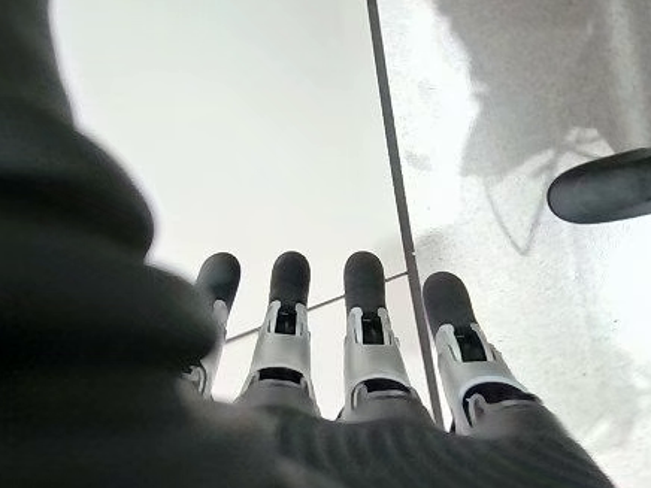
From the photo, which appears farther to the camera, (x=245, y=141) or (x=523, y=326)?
(x=523, y=326)

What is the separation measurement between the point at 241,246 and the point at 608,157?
0.385 m

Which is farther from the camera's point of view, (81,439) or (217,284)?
(217,284)

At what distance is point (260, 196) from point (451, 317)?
0.203 metres

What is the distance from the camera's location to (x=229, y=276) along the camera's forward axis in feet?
0.407

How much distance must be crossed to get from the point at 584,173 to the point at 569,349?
0.184 m

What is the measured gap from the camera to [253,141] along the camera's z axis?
302 millimetres

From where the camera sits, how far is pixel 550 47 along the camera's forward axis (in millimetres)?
486

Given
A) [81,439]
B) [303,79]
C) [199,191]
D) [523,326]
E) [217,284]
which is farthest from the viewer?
[523,326]

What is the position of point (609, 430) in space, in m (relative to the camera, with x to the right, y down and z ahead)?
(0.293, 0.194, 0.477)

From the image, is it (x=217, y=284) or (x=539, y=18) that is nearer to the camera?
(x=217, y=284)

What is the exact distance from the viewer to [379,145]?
1.533ft

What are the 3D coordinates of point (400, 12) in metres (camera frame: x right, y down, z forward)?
(0.088, -0.276, 0.550)

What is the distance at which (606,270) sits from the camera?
47.4 cm

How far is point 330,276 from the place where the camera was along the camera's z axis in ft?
1.162

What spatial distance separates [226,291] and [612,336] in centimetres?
48.3

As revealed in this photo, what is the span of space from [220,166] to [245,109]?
5.3 cm

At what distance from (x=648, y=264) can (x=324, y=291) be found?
1.096ft

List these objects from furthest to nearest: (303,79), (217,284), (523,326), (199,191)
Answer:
(523,326) → (303,79) → (199,191) → (217,284)

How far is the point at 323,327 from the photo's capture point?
0.334m

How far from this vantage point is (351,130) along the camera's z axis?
42.2 centimetres

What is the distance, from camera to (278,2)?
35.3 cm

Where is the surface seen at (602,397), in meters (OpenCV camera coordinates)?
(0.286, 0.161, 0.480)
